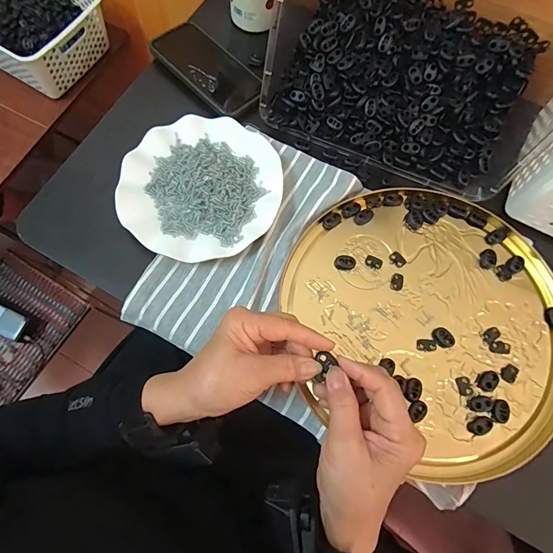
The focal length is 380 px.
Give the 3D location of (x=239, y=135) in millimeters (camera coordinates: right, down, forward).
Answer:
(-46, -174, 454)

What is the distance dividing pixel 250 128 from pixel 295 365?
0.988ft

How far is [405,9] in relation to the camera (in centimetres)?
42.6

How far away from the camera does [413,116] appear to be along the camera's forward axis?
0.451 m

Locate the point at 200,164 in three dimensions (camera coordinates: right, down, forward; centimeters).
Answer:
(-8.8, -12.9, 42.0)

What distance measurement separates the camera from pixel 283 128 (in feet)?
1.544

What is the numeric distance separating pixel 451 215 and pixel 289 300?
0.729 feet

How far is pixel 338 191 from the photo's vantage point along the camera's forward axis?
1.441ft

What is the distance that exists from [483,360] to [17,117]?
0.842 m

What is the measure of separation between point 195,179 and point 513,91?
1.226ft

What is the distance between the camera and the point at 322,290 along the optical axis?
0.418 meters

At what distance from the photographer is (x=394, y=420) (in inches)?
11.32

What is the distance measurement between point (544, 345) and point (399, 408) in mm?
230

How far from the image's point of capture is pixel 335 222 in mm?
443

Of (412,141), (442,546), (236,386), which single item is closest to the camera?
(236,386)

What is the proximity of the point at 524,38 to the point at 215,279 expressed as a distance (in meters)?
0.437

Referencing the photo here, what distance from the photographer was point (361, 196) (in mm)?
456

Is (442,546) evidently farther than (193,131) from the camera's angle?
Yes

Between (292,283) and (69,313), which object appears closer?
(292,283)

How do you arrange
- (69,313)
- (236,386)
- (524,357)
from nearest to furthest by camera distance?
(236,386)
(524,357)
(69,313)

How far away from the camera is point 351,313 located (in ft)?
1.356

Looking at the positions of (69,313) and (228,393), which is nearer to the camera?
(228,393)

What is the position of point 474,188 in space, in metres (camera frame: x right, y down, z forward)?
(0.234, -0.106, 0.466)
